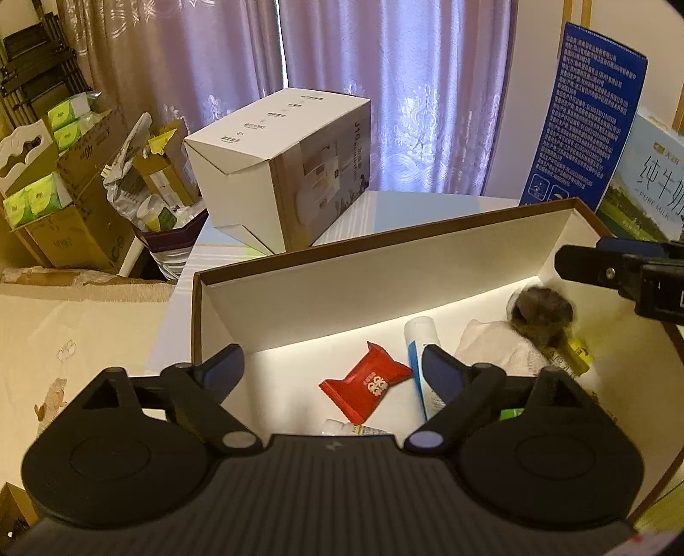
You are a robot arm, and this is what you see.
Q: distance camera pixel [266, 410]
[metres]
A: 0.245 metres
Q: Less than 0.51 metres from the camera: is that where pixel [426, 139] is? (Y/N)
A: N
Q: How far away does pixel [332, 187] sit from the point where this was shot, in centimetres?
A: 35.3 centimetres
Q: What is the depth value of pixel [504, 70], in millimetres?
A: 889 millimetres
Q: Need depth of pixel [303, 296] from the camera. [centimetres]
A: 23.3 centimetres
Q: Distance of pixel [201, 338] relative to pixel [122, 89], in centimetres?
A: 147.2 centimetres
